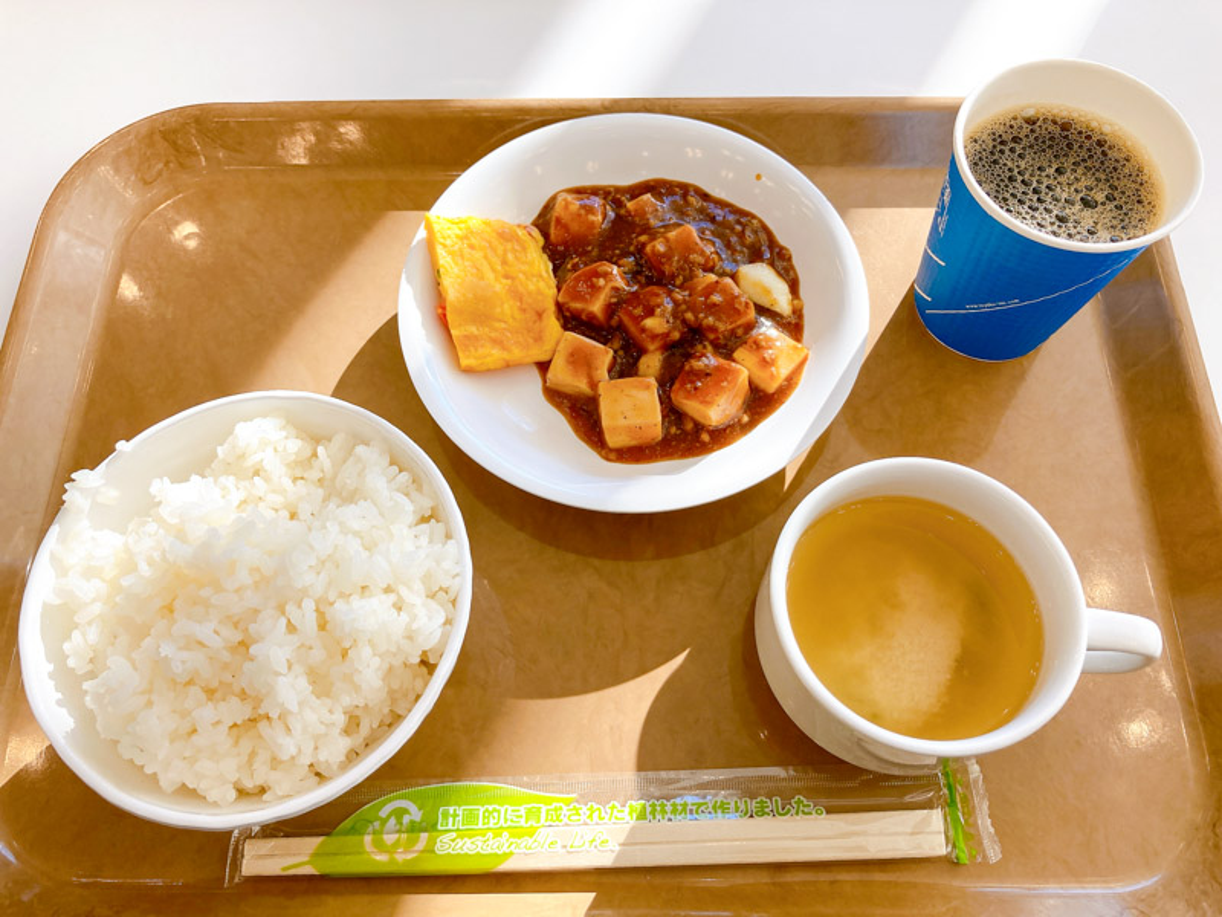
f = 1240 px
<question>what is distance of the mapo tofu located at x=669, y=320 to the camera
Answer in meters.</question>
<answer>Looks like 0.426 meters.</answer>
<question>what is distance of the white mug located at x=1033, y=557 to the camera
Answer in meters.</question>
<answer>Looks like 0.346 meters.</answer>
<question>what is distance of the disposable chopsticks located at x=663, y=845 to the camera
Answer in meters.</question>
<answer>Looks like 0.353 meters.</answer>
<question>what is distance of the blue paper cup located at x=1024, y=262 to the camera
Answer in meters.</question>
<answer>Looks like 0.382 meters.</answer>
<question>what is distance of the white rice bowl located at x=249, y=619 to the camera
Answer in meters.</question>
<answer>Looks like 0.347 meters.</answer>
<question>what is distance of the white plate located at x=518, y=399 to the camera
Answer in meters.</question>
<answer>Looks like 0.418 meters.</answer>
